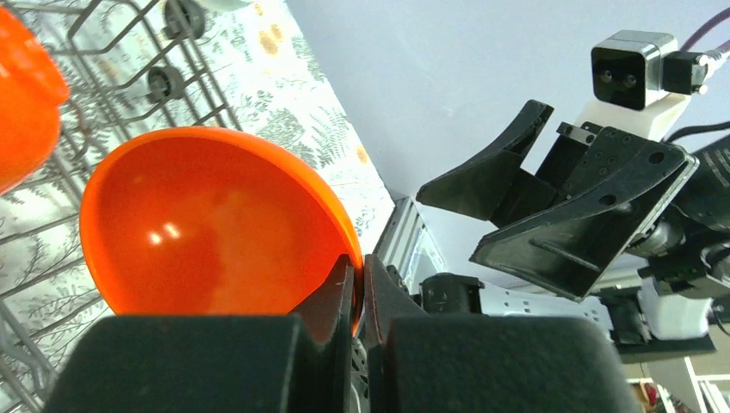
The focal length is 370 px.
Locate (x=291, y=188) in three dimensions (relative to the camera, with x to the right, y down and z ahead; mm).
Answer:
(-31, -9, 151)

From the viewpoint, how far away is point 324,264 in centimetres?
15.9

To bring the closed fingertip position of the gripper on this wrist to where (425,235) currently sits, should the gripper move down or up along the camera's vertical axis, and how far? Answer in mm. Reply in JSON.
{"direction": "down", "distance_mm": 35}

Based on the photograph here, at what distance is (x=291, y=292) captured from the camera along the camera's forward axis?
0.172 meters

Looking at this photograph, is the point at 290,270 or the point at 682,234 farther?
the point at 682,234

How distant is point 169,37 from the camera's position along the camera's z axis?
0.914ft

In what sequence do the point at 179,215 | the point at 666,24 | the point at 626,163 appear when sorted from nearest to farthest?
1. the point at 179,215
2. the point at 626,163
3. the point at 666,24

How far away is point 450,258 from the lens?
0.855 meters

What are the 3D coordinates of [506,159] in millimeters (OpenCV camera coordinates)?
(106, -39, 281)

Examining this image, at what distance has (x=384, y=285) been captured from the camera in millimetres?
105

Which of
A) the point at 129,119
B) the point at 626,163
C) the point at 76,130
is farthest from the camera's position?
the point at 129,119

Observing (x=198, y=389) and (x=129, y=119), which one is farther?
(x=129, y=119)

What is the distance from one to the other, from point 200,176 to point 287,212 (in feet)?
0.127

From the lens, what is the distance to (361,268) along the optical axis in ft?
0.417

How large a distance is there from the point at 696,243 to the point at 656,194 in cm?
14.0

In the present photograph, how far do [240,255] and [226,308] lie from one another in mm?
27

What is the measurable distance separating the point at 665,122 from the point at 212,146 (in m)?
0.273

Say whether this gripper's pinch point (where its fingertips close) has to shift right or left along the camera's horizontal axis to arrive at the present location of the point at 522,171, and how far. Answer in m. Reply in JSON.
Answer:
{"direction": "right", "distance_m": 0.124}

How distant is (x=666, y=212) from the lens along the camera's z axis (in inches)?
10.81

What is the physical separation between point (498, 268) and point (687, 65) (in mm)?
165

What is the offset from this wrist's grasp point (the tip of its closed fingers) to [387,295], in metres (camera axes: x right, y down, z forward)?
(0.008, 0.003, -0.053)

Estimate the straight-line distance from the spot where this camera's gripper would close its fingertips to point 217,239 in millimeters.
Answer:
72

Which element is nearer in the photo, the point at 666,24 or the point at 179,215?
the point at 179,215

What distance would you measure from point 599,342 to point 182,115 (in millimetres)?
404

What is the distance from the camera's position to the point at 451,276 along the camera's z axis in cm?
49.0

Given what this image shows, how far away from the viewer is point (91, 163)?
10.99 inches

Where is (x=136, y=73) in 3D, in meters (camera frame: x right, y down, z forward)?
(-0.210, -0.125, 0.334)
